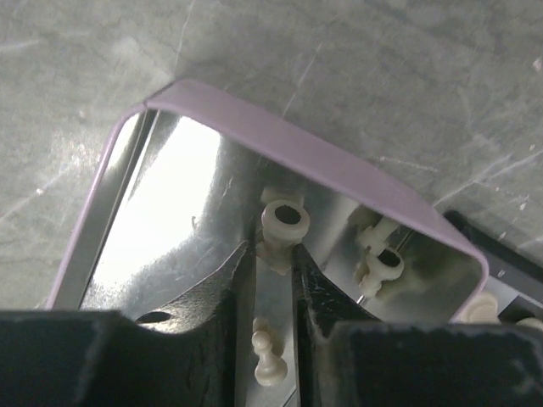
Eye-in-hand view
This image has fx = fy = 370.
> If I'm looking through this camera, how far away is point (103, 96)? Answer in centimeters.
Depth: 12.9cm.
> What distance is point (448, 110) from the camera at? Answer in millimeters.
Its depth is about 137mm.
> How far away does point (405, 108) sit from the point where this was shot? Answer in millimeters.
Point (405, 108) sits about 136mm away.
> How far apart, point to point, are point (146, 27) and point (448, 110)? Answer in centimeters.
The distance is about 11.2cm.
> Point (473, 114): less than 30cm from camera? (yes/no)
yes
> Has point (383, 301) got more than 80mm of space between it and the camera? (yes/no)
yes
